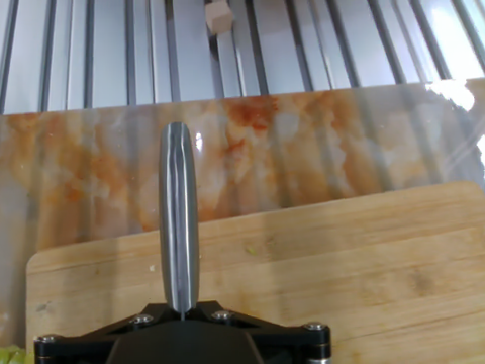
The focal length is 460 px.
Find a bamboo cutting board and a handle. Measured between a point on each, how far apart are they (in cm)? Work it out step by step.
Bamboo cutting board: at (379, 264), depth ≈ 32.0 cm
Handle: at (177, 180), depth ≈ 16.4 cm
Gap across the image ≈ 14.9 cm
Depth gap = 32.0 − 16.4 = 15.6 cm
Total distance = √(gap across the image² + depth gap²) = √(14.9² + 15.6²) = 21.6 cm
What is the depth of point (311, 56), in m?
0.43
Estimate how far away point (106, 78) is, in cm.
43.2
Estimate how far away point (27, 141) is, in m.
0.40
